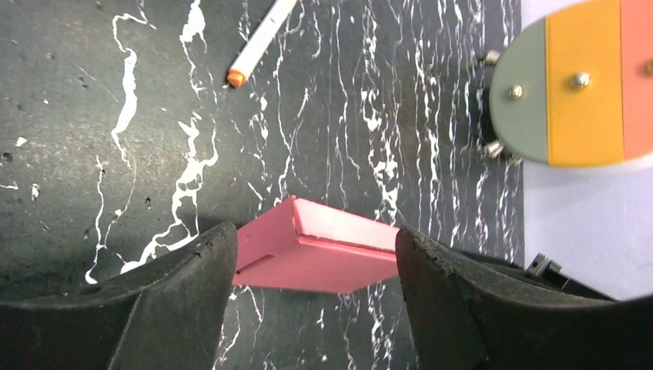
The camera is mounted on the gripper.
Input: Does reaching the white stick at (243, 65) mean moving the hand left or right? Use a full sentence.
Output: Relative to the end effector, the white stick at (243, 65) falls on the left.
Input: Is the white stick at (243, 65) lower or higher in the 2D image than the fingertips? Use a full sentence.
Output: The white stick at (243, 65) is higher in the 2D image.
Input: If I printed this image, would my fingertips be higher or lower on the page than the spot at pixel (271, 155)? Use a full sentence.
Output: The fingertips are lower in the image.
